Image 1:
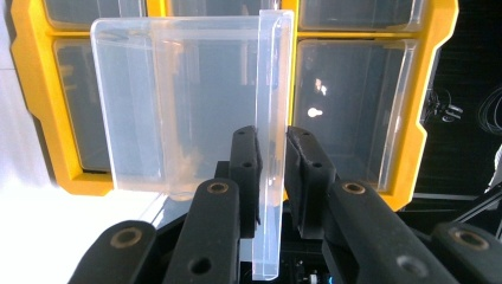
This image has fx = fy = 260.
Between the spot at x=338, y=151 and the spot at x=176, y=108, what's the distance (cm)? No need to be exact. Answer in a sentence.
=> The actual distance between the spot at x=338, y=151 and the spot at x=176, y=108 is close to 13cm.
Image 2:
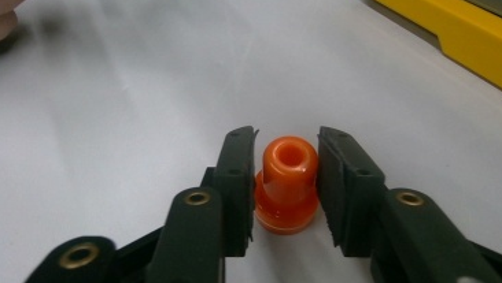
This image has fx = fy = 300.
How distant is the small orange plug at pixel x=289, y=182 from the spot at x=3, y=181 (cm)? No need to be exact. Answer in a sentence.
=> As the crow flies, the spot at x=3, y=181 to the small orange plug at pixel x=289, y=182 is 13cm.
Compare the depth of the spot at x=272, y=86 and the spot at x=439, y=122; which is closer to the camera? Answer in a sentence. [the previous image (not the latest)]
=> Measured from the camera, the closer of the spot at x=272, y=86 and the spot at x=439, y=122 is the spot at x=272, y=86.
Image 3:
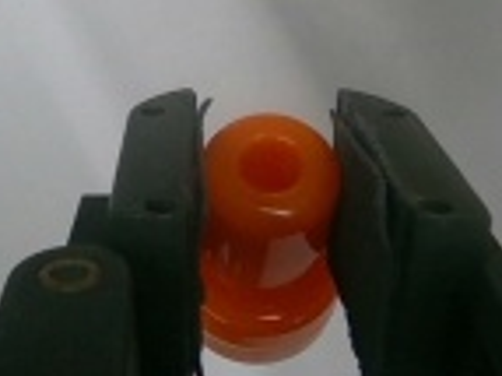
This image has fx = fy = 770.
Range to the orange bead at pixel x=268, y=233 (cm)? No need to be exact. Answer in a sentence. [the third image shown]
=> The z-distance from the camera to the orange bead at pixel x=268, y=233 is 10cm.
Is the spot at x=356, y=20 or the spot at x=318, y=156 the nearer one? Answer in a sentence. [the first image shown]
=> Of the spot at x=356, y=20 and the spot at x=318, y=156, the lower depth value goes to the spot at x=318, y=156.
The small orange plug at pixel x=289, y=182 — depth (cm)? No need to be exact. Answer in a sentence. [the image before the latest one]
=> The z-distance from the camera to the small orange plug at pixel x=289, y=182 is 8cm.
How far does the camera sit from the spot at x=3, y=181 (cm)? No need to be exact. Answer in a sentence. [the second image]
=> Along the camera's viewing axis, the spot at x=3, y=181 is 13cm out.
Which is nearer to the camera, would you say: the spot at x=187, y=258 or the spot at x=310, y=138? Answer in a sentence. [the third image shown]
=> In the depth comparison of the spot at x=187, y=258 and the spot at x=310, y=138, the closer one is the spot at x=187, y=258.
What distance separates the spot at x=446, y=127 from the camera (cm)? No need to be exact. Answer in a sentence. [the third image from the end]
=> The spot at x=446, y=127 has a depth from the camera of 148cm.
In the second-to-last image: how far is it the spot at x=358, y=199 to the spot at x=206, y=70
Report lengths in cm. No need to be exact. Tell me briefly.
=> The spot at x=358, y=199 and the spot at x=206, y=70 are 13cm apart.
